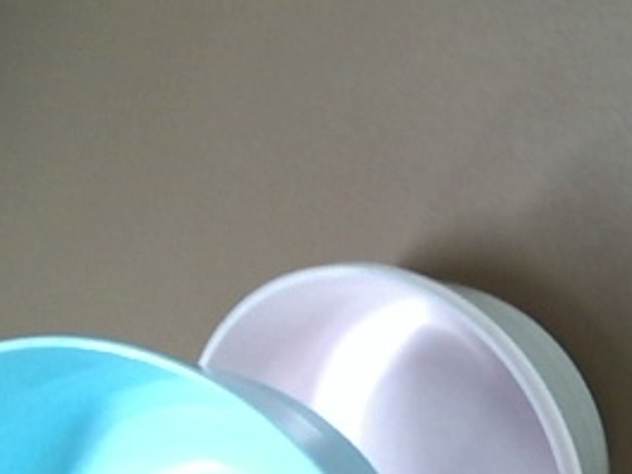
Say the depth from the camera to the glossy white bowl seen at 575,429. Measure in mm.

215 mm or so.

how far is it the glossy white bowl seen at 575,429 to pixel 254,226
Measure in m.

My estimate is 0.135 m.

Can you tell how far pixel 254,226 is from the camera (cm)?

Somewhere near 31.1 cm.

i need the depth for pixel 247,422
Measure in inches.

Looks like 7.5 in.

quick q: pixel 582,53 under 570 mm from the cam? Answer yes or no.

Yes.

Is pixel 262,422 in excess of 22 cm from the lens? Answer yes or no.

No.

